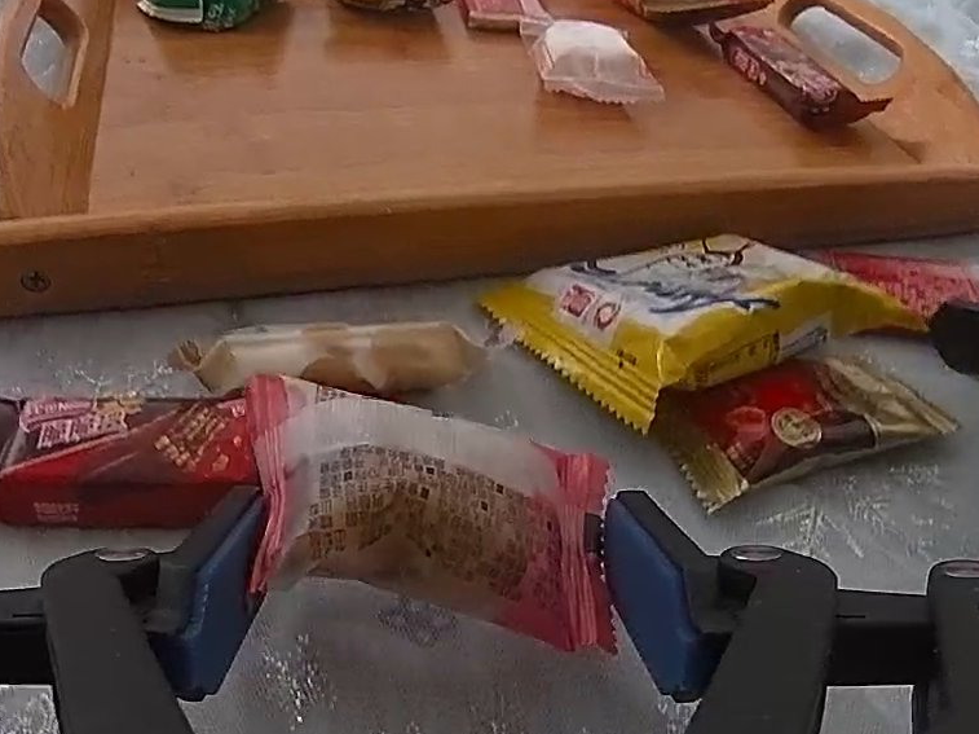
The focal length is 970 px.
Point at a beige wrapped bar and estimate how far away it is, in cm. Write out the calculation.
Pixel: (336, 354)
Edges: (176, 362), (483, 358)
Size in pixels = sqrt((483 - 176)^2 + (362 - 358)^2) = 307 px
Physical size: about 6.6 cm
Distance from the camera = focal length * physical size / size in pixels = 970 * 6.6 / 307 = 20.9 cm
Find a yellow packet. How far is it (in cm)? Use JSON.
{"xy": [699, 302], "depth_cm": 21.1}
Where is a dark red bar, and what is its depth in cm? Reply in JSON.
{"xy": [91, 457], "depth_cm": 17.5}
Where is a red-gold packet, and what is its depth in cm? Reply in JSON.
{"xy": [802, 425], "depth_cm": 19.8}
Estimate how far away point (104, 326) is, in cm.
23.0
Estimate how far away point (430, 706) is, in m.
0.15
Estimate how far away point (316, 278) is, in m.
0.25
